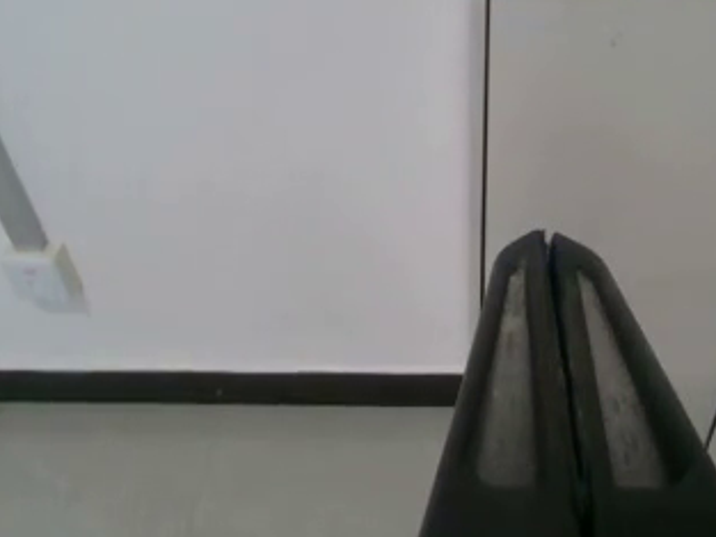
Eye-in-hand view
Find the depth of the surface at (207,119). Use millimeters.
764 mm
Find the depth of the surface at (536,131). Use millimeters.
449 mm
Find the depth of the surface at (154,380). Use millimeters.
1017 mm
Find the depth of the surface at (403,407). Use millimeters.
996 mm
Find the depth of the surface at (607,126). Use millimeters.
444 mm
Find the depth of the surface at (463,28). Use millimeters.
657 mm
